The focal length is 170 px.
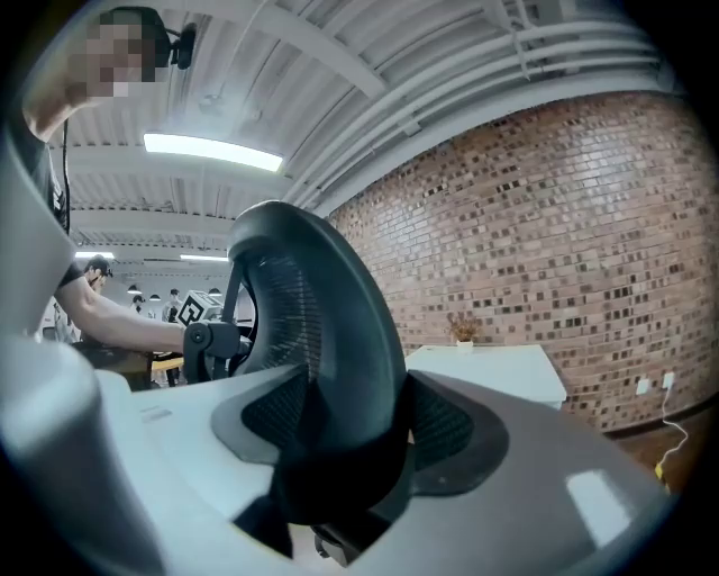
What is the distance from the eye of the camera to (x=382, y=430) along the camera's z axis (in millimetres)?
82

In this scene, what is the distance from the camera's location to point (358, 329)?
92 millimetres

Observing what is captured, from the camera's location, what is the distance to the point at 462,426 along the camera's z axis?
0.051m

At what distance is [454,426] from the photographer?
0.183 feet

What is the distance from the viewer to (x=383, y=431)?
82 mm

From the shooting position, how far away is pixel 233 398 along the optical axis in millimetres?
55

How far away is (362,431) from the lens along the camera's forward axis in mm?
83

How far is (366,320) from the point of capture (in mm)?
91

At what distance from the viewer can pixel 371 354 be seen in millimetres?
90
